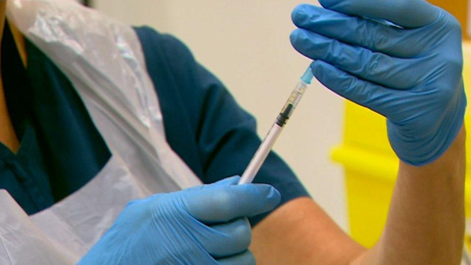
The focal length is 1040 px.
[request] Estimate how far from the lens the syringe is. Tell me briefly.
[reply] From where the picture was taken, the syringe is about 0.624 metres away.
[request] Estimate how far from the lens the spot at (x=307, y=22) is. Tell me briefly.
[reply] From where the picture was taken, the spot at (x=307, y=22) is about 0.592 metres away.
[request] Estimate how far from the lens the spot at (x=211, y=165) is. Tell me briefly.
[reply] From where the picture was taken, the spot at (x=211, y=165) is about 0.798 metres away.
